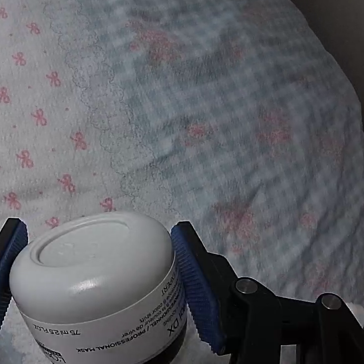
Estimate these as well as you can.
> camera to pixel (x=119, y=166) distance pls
It's 25.8 cm away.
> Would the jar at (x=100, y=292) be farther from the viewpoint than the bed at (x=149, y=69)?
No.
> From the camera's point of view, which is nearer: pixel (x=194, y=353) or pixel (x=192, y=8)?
Pixel (x=194, y=353) is in front.
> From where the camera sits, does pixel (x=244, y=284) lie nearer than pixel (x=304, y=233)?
Yes.
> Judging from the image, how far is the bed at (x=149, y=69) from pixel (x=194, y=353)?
I get 27.9 cm.
